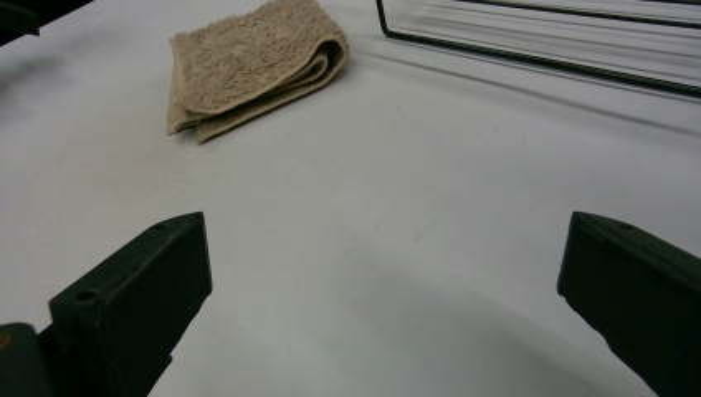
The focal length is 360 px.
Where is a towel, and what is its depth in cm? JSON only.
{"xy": [252, 63], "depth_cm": 24.8}
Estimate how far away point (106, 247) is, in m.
0.193
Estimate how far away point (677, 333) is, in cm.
6.2
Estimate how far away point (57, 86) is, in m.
0.356
